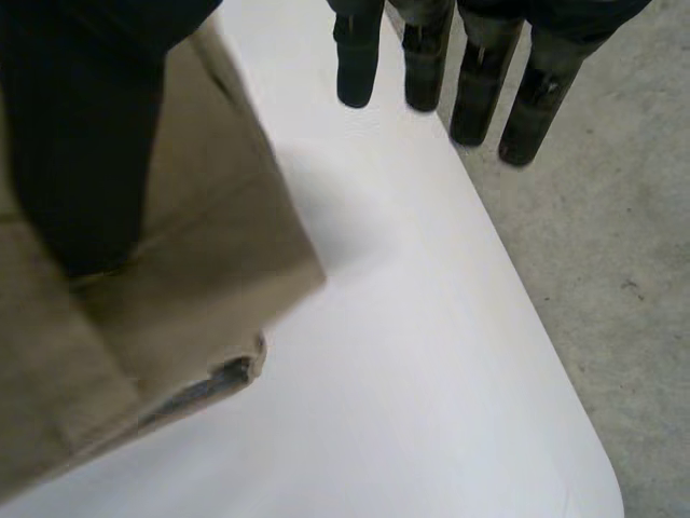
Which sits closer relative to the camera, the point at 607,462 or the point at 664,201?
the point at 664,201

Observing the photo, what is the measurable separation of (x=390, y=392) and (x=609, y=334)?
1.038ft

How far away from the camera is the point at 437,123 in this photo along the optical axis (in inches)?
20.69

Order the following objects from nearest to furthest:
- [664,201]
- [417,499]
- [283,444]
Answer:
[283,444], [417,499], [664,201]

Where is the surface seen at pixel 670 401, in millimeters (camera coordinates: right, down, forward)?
(376, 167, 480)

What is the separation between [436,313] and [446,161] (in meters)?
0.200

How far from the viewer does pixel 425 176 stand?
1.548 ft

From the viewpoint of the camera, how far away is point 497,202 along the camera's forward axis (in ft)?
1.761

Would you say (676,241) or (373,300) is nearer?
(373,300)

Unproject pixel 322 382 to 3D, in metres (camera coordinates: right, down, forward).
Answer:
(-0.014, 0.094, 0.315)

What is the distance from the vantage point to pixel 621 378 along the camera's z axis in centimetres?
50.3

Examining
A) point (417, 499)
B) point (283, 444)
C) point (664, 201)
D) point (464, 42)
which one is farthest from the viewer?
point (464, 42)

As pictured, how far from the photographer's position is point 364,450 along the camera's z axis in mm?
316

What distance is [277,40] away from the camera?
387mm

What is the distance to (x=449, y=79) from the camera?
21.05 inches

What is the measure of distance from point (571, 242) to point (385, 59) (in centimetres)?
30.7

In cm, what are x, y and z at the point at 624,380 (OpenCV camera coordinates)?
(33.8, 14.9, 50.2)

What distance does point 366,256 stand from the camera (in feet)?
1.249

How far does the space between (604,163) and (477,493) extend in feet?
1.208

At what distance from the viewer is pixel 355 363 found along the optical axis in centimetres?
33.9

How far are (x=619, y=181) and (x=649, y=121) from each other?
65 mm

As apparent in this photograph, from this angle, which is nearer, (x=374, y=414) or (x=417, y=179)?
(x=374, y=414)

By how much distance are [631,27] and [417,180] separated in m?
0.263
